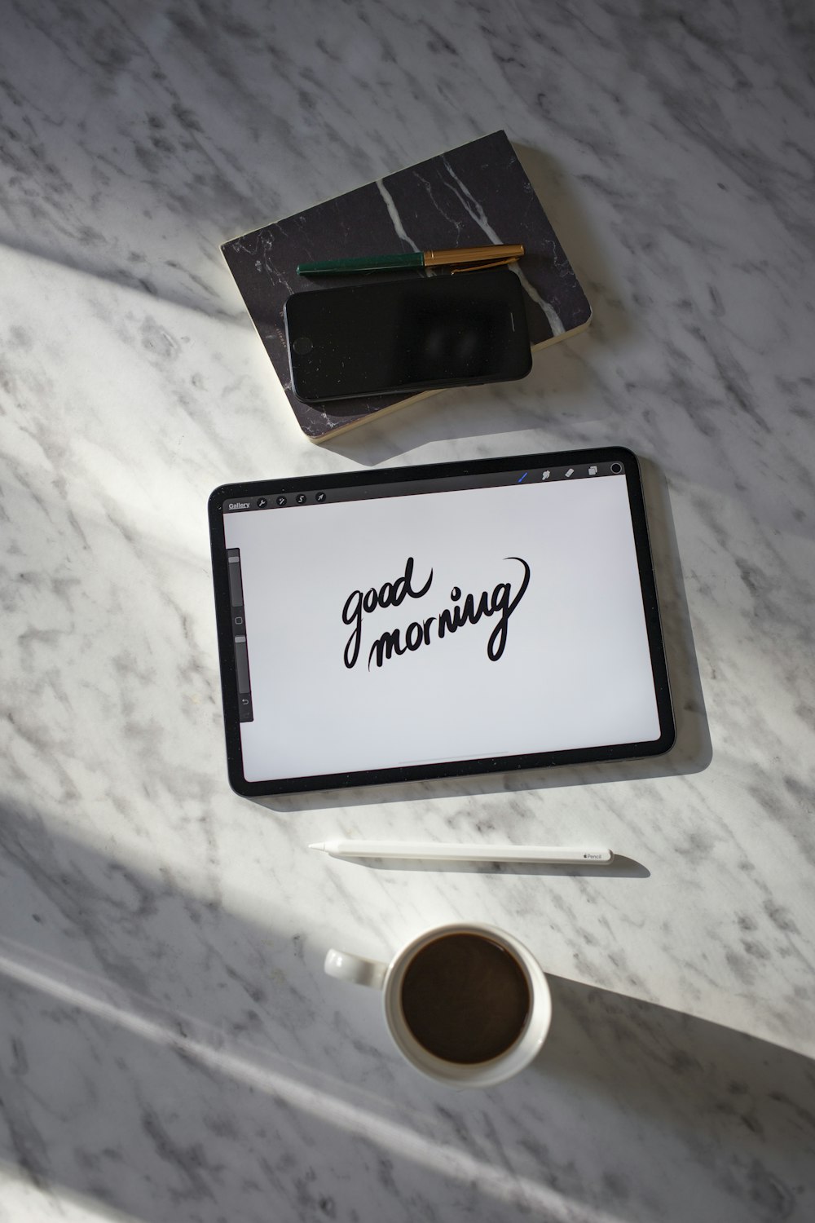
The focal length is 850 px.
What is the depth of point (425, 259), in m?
0.717
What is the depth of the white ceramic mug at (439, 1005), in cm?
60.3
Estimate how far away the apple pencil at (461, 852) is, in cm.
68.6
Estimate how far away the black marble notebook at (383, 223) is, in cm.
73.2
